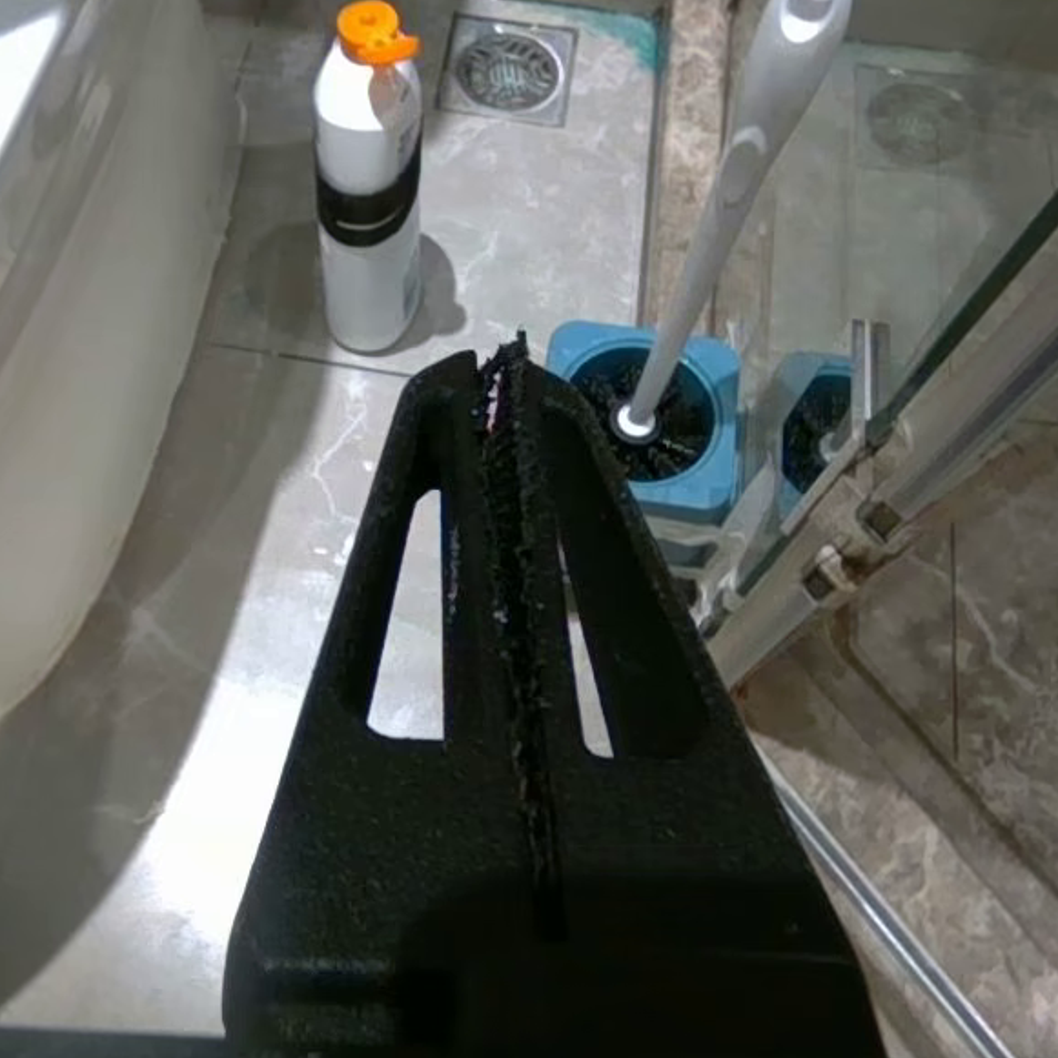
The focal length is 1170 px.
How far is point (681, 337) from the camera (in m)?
0.513
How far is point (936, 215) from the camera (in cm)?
36.5
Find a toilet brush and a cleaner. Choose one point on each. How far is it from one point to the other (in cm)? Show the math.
Toilet brush: pixel (652, 379), depth ≈ 54.8 cm
Cleaner: pixel (370, 88), depth ≈ 58.3 cm
Gap in the image plane ≈ 20.0 cm
Depth gap = 58.3 − 54.8 = 3.5 cm
Distance = √(gap in the image plane² + depth gap²) = √(20.0² + 3.5²) = 20.3 cm
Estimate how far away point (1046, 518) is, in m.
0.724
